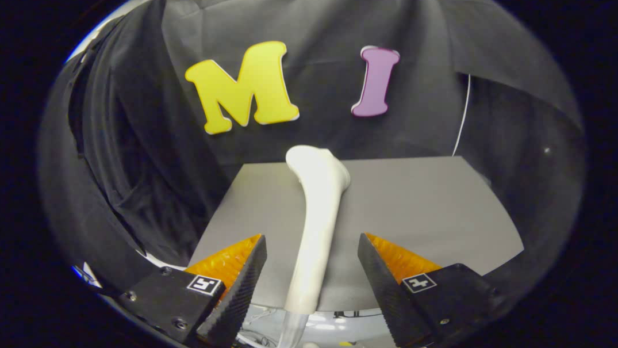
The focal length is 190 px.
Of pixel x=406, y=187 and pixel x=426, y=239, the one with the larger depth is pixel x=406, y=187.
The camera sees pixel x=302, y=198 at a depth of 290 mm.
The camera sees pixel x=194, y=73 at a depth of 494 mm.
